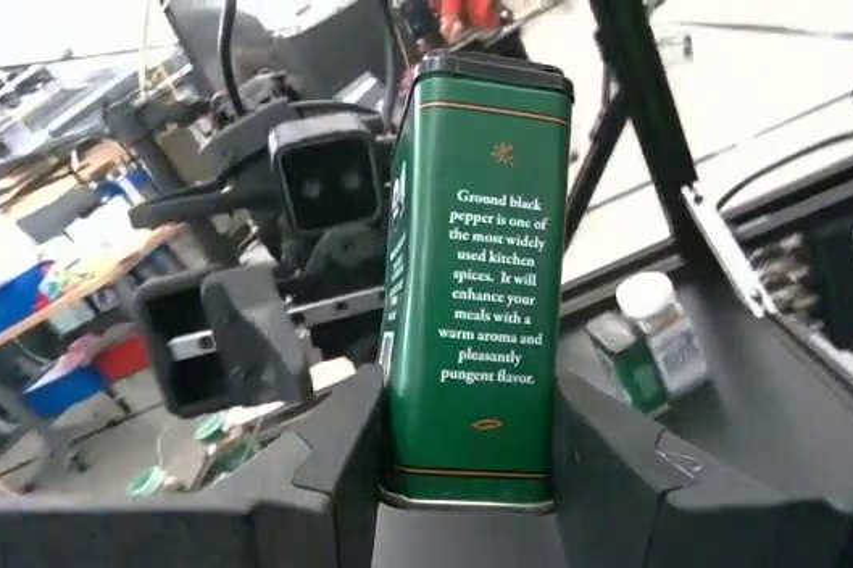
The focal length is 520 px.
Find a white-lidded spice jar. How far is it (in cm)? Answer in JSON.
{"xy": [647, 299], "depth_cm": 44.5}
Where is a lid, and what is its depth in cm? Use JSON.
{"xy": [476, 65], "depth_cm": 9.3}
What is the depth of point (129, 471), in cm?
302.8
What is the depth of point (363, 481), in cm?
7.5
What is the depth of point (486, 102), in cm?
9.2
